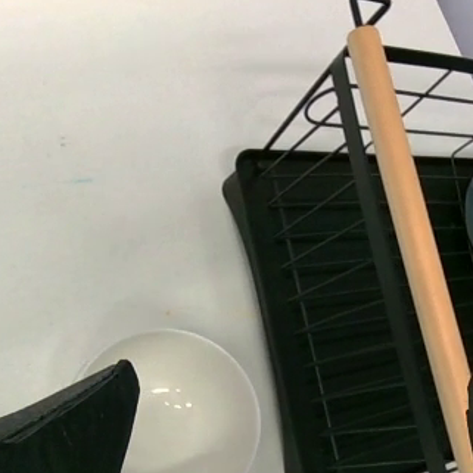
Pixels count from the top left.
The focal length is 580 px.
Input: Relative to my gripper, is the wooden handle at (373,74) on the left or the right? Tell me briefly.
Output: Right, I think.
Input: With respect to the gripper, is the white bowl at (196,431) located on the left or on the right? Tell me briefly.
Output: Going by the photo, left.
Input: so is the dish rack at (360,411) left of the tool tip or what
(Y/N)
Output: N
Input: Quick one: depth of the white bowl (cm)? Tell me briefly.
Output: Estimated at 40.6 centimeters.
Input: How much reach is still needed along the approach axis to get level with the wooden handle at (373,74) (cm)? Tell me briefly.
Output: About 21.5 centimeters, forward only.
